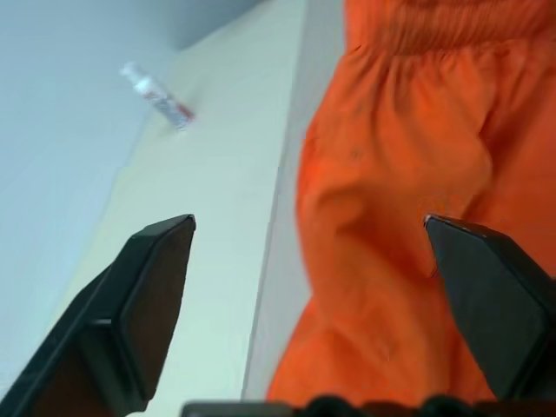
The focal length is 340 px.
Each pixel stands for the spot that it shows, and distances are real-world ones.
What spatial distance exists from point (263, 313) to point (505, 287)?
0.850 feet

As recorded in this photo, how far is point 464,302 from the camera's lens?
0.281ft

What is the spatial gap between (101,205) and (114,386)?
2.027ft

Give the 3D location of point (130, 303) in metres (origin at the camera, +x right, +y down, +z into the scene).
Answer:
(-0.027, 0.017, 0.064)

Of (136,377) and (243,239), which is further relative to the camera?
(243,239)

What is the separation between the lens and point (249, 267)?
349mm

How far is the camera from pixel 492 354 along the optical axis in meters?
0.07

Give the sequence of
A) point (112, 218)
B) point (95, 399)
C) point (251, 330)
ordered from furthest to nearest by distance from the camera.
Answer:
1. point (112, 218)
2. point (251, 330)
3. point (95, 399)

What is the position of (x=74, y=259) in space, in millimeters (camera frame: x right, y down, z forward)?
(-329, 80, 555)

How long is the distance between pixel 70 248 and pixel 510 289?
24.30 inches

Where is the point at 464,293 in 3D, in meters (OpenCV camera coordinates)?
(0.047, 0.021, 0.086)

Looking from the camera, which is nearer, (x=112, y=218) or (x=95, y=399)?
(x=95, y=399)

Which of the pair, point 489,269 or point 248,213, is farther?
point 248,213

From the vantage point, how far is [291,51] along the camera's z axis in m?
0.54

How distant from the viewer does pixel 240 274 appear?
1.153 ft

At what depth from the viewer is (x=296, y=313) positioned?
29.2 centimetres

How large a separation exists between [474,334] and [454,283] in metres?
0.01

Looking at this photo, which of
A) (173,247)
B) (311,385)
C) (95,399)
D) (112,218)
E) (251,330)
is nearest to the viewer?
(95,399)

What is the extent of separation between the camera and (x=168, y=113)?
59.5 cm

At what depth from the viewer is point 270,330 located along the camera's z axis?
0.30m

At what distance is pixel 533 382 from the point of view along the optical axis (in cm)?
6.5

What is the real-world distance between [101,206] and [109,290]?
0.62 m

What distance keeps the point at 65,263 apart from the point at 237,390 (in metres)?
0.40
